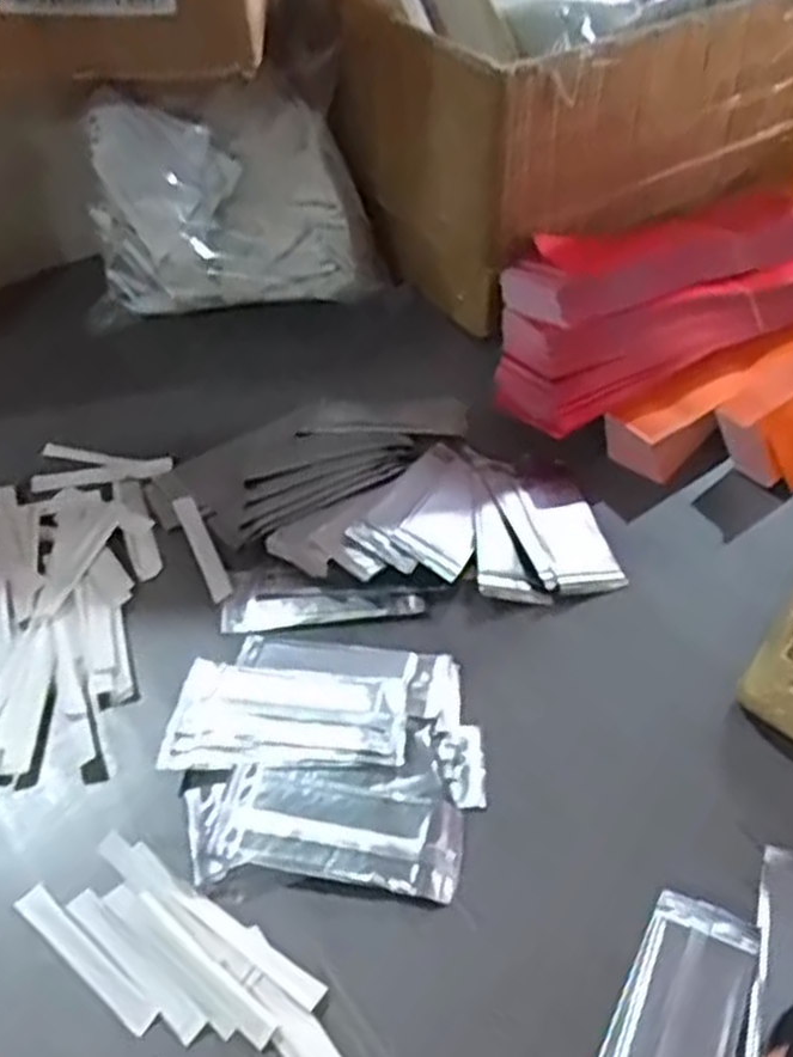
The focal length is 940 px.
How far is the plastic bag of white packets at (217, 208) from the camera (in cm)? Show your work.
Edges: (90, 216), (367, 218)
True size ≈ 22.2 cm
Size in the image = √((367 − 90)² + (218 − 216)²) = 277 px
Depth = focal length × true size ÷ size in the image = 940 × 22.2 ÷ 277 = 75.3 cm
